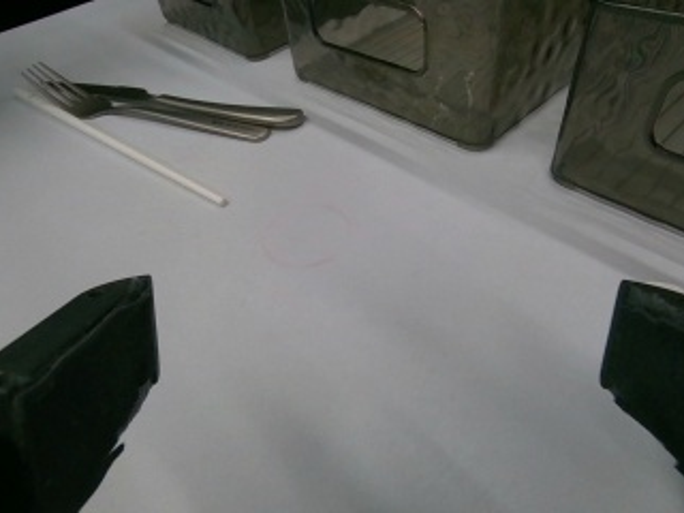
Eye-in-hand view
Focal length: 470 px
Estimate the camera's range to the fork @ (80, 99). In centimeters, please. Round it. Digits only. 32
What distance separates the surface at (635, 300) from the camera (centimeters)? Round it. Digits only. 8
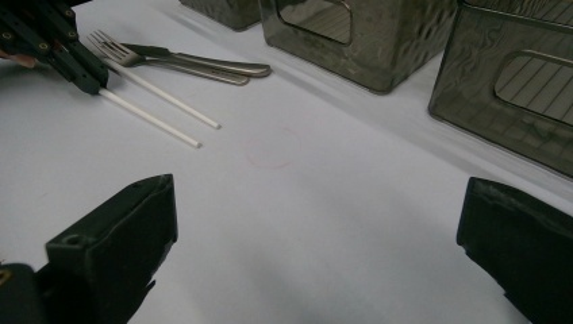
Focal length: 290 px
Estimate the camera's range to the held chopstick @ (147, 118). In centimeters, please. Round it. Digits only. 25
What distance separates the faint red circle @ (273, 146) from the camera (centimeters)? Round it. Digits only. 21
